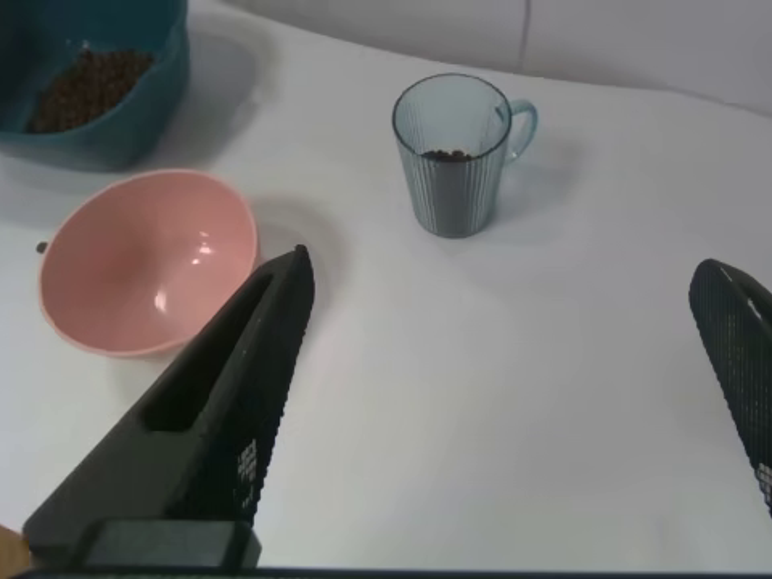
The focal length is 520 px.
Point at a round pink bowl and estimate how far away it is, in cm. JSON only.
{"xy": [150, 254], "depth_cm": 41.6}
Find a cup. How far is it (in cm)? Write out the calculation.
Pixel: (454, 113)
Opposite edges: (393, 121), (498, 176)
Apparent size = √((498 - 393)² + (176 - 121)²) = 119 px
True size ≈ 8.7 cm
Distance from the camera = focal length × true size / apparent size = 520 × 8.7 / 119 = 38.0 cm
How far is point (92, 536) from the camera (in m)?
0.061
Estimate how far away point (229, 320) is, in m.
0.095
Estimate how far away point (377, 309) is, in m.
0.424
